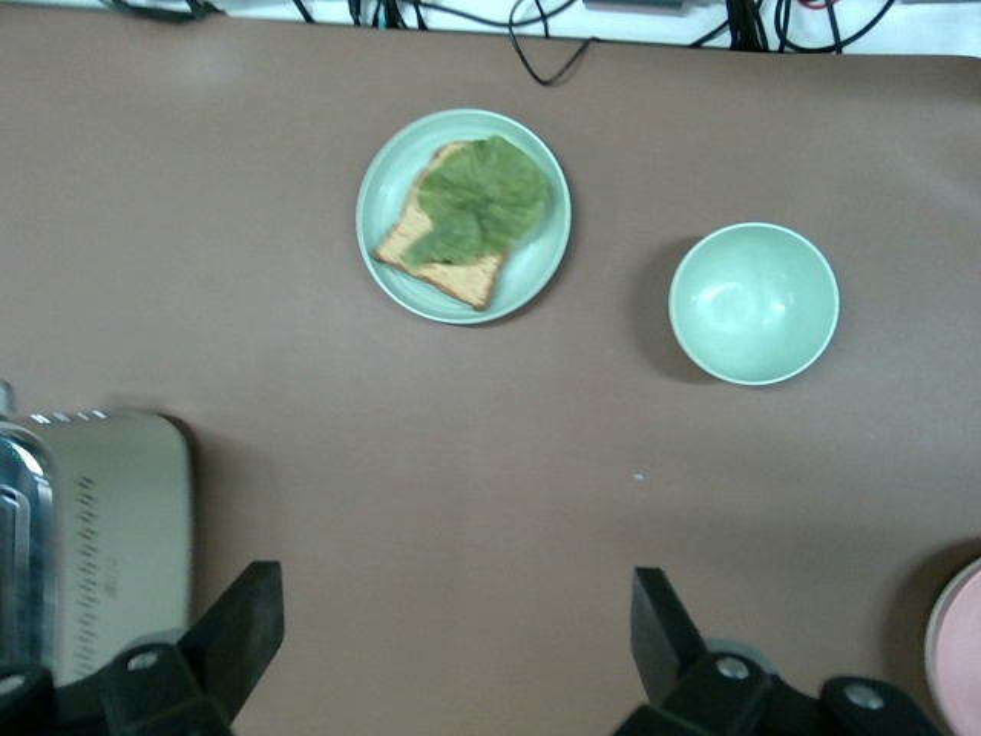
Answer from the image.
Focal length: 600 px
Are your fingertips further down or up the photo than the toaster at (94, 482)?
Down.
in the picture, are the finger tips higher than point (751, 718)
Yes.
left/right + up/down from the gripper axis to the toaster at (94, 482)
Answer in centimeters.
30.5 centimeters left and 4.8 centimeters down.
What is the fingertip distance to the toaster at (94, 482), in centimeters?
42.7 centimeters.
